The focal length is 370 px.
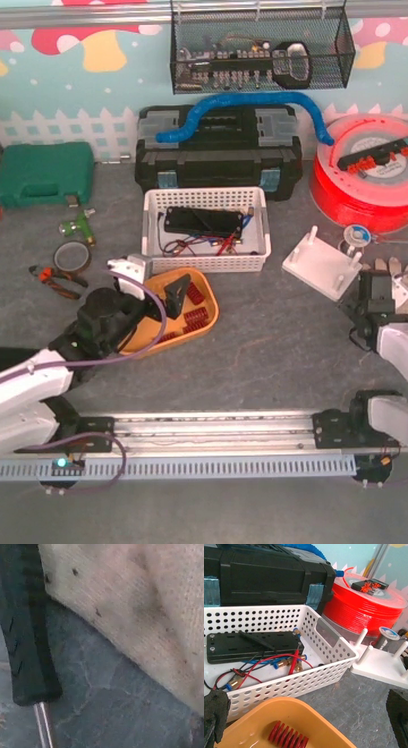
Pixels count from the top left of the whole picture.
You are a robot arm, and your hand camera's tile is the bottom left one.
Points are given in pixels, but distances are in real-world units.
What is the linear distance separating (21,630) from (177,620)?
0.05 m

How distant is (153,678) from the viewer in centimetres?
11.3

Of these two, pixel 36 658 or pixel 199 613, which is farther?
pixel 36 658

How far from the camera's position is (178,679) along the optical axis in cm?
10.7

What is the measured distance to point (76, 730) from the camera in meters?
0.12

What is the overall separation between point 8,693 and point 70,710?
2.4 cm

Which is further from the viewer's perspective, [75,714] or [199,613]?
[75,714]

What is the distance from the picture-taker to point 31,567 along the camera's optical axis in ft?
0.38

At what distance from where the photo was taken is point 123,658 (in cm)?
11.9

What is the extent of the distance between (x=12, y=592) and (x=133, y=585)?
0.04 m

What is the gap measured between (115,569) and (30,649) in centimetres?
3.7

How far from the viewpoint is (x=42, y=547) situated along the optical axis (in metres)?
0.13

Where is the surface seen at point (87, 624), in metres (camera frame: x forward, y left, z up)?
(0.125, 0.005, 0.007)

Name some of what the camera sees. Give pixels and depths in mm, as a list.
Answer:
- black-handled screwdriver [18, 609]: 114 mm

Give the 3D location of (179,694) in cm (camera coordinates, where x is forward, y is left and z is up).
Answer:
(10.8, -2.3, -1.4)

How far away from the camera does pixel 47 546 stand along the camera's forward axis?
0.13 m

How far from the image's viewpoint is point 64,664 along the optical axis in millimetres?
124
